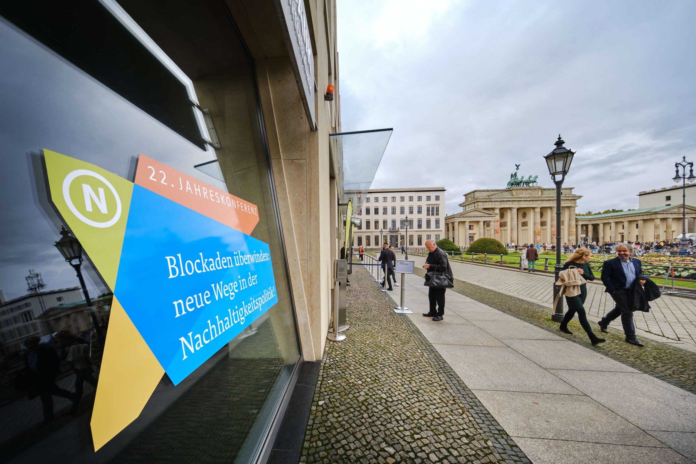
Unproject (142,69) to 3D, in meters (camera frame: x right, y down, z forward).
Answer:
(-1.12, -0.88, 1.43)

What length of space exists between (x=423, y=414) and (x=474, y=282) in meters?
10.8

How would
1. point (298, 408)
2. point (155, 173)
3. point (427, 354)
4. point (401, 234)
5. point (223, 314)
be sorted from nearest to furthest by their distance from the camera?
point (155, 173), point (223, 314), point (298, 408), point (427, 354), point (401, 234)

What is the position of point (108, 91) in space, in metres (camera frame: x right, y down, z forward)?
(-1.03, -0.60, 1.13)

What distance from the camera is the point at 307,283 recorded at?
343cm

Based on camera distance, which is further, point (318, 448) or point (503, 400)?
point (503, 400)

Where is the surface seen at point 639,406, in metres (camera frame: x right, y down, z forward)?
(2.97, 1.78, 2.67)

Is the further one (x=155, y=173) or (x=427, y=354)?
(x=427, y=354)

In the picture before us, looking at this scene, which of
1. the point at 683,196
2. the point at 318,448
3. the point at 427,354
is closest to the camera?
the point at 318,448

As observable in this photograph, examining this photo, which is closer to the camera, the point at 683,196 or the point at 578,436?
the point at 578,436

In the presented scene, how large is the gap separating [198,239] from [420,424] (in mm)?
2406

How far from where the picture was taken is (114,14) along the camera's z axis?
4.16 feet

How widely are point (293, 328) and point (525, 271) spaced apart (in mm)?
17251

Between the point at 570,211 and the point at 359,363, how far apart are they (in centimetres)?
7668

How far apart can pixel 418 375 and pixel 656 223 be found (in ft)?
285

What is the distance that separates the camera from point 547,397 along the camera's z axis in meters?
2.84

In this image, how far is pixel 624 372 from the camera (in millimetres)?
3396

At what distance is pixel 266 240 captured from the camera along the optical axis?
8.90ft

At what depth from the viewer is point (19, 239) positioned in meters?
0.71

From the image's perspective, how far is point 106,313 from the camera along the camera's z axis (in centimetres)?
95

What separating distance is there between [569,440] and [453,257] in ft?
88.7

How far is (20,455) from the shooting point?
2.19 feet

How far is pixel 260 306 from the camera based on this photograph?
2.29 metres
